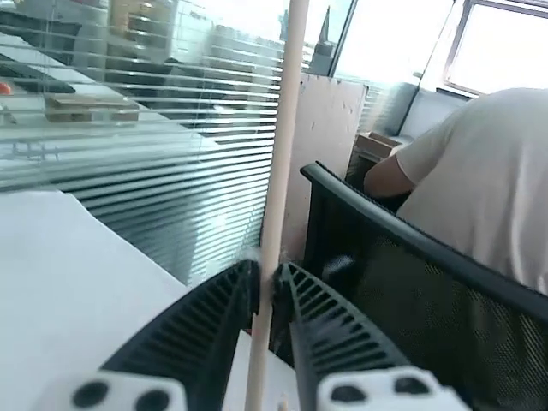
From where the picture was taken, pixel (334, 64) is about 50 inches away.
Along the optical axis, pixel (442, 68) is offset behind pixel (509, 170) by 61 inches.
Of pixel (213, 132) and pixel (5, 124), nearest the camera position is pixel (5, 124).
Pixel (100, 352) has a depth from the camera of 15 inches.
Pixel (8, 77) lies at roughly 24 inches from the camera.
